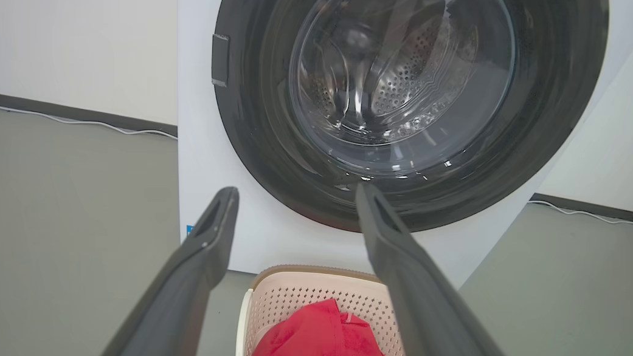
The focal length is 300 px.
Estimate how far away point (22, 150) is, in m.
0.81
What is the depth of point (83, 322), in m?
0.48
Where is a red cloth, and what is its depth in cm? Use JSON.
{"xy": [320, 345], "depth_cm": 43.6}
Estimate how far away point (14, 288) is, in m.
0.50
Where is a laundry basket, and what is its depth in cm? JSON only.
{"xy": [290, 285], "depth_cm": 49.0}
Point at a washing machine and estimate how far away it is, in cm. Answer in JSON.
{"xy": [401, 64], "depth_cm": 41.0}
